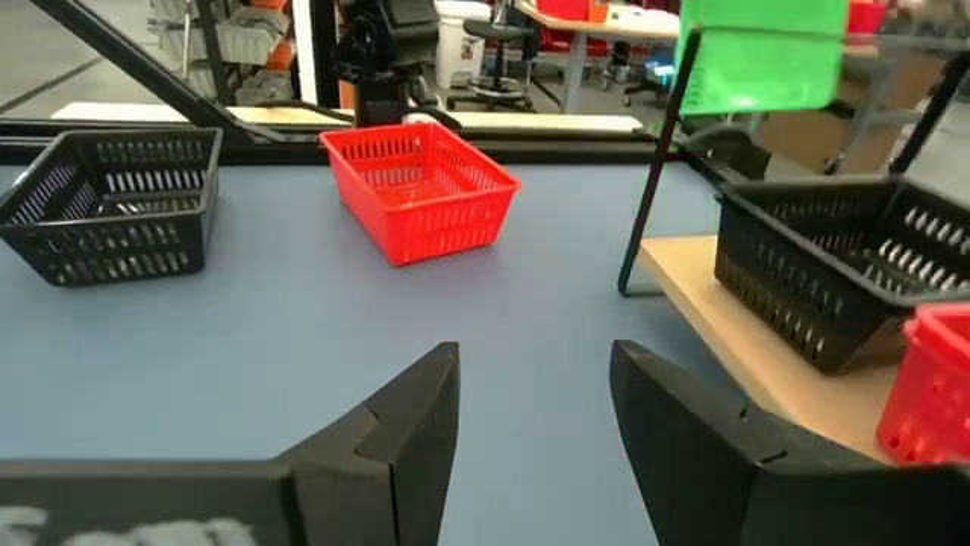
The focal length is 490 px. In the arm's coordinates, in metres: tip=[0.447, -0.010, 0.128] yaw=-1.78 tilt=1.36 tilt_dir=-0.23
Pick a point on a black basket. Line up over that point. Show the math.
Black basket: pixel (85, 229)
Where the gripper would land: below the image
Error right in the image ~ -0.243 m
Error up in the image ~ 0.177 m
Image right, in the arm's axes = (cos(yaw), sin(yaw)) = (cos(-1.78), sin(-1.78)) = (-0.208, -0.978)
Image up, in the arm's axes = (-sin(yaw), cos(yaw)) = (0.978, -0.208)
Move = error right * image right + error up * image up = -0.243 * (-0.208, -0.978) + 0.177 * (0.978, -0.208) = (0.224, 0.201) m
Target = tip + move = (0.447, -0.010) + (0.224, 0.201) = (0.671, 0.191) m
Length of the move = sqrt(0.224**2 + 0.201**2) = 0.301 m
Lined up already (within 0.02 m)? 0.301 >= 0.02, so no
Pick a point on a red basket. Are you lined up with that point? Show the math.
Red basket: pixel (443, 202)
Where the gripper would land: below the image
Error right in the image ~ -0.035 m
Error up in the image ~ 0.236 m
Image right, in the arm's axes = (cos(yaw), sin(yaw)) = (cos(-1.78), sin(-1.78)) = (-0.208, -0.978)
Image up, in the arm's axes = (-sin(yaw), cos(yaw)) = (0.978, -0.208)
Move = error right * image right + error up * image up = -0.035 * (-0.208, -0.978) + 0.236 * (0.978, -0.208) = (0.238, -0.015) m
Target = tip + move = (0.447, -0.010) + (0.238, -0.015) = (0.685, -0.025) m
Length of the move = sqrt(0.238**2 + (-0.015)**2) = 0.238 m
Lined up (within 0.02 m)? 0.238 >= 0.02, so no
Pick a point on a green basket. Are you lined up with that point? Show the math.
Green basket: pixel (763, 70)
Where the gripper would land: below the image
Error right in the image ~ 0.149 m
Error up in the image ~ 0.222 m
Image right, in the arm's axes = (cos(yaw), sin(yaw)) = (cos(-1.78), sin(-1.78)) = (-0.208, -0.978)
Image up, in the arm's axes = (-sin(yaw), cos(yaw)) = (0.978, -0.208)
Move = error right * image right + error up * image up = 0.149 * (-0.208, -0.978) + 0.222 * (0.978, -0.208) = (0.186, -0.192) m
Target = tip + move = (0.447, -0.010) + (0.186, -0.192) = (0.633, -0.202) m
Length of the move = sqrt(0.186**2 + (-0.192)**2) = 0.267 m
Lined up (within 0.02 m)? 0.267 >= 0.02, so no
